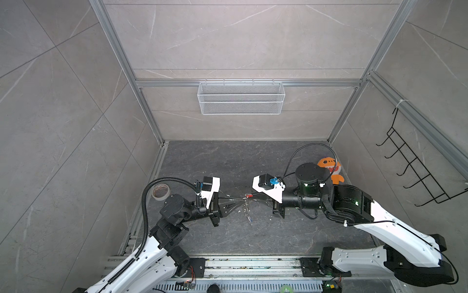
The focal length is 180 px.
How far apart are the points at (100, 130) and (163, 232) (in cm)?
52.1
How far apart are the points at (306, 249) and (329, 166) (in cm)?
45.0
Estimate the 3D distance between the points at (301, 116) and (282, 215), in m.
0.801
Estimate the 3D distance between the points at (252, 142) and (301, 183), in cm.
84.3
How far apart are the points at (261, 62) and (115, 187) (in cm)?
90.0
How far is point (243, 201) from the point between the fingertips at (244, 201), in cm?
0.4
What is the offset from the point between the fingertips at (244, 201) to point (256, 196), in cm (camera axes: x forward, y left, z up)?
-4.0, -3.5, 2.5
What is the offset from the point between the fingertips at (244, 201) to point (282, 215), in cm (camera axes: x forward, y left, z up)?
-6.8, -10.1, -2.2
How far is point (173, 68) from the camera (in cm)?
88.9
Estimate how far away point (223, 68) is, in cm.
88.6
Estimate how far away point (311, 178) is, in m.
0.383
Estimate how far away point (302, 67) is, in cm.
88.6
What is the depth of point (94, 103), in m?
0.693
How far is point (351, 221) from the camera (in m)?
0.375
